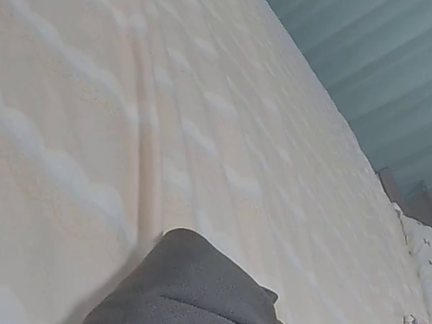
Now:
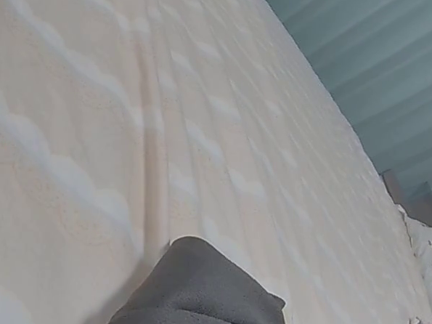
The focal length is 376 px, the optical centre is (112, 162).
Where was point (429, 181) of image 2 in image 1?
[425, 180]
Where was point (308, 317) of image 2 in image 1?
[303, 313]
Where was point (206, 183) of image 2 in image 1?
[201, 179]
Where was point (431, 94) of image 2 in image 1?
[428, 92]
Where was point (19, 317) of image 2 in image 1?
[13, 310]
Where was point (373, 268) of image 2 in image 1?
[368, 265]
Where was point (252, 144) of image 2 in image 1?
[247, 141]
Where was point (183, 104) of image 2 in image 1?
[178, 100]
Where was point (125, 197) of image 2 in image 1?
[120, 191]
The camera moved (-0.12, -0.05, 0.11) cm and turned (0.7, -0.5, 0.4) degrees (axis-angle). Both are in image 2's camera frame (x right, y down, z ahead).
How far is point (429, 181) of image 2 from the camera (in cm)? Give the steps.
In image 1: (425, 180)
Lens distortion: too large to triangulate
Depth by eye ≈ 158.2 cm
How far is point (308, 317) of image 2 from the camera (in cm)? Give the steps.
In image 1: (303, 313)
Lens distortion: too large to triangulate
Depth by eye ≈ 30.2 cm
